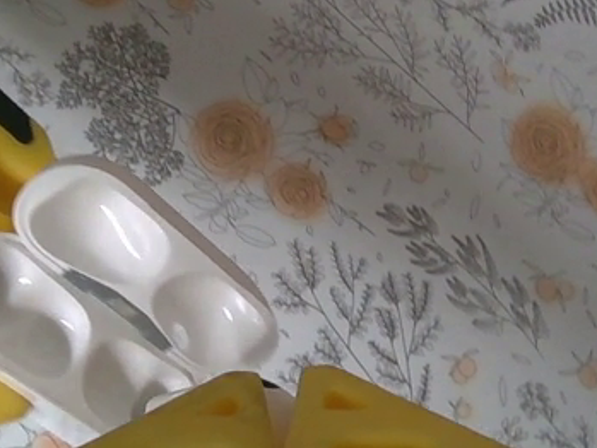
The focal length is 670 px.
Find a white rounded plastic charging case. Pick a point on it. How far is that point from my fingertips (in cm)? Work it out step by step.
Where the fingertips would meet: at (276, 404), depth ≈ 9.3 cm
White rounded plastic charging case: at (86, 218), depth ≈ 11.9 cm
Forward = object depth - fingertip depth = 11.9 - 9.3 = 2.6 cm
Right of the fingertips ≈ -3.3 cm
Down from the fingertips ≈ -2.4 cm
Distance = √(forward² + right² + down²) = √(2.6² + (-3.3)² + (-2.4)²) = 4.8 cm
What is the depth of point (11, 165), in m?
0.127
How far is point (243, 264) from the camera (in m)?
0.322
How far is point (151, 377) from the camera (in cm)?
13.0
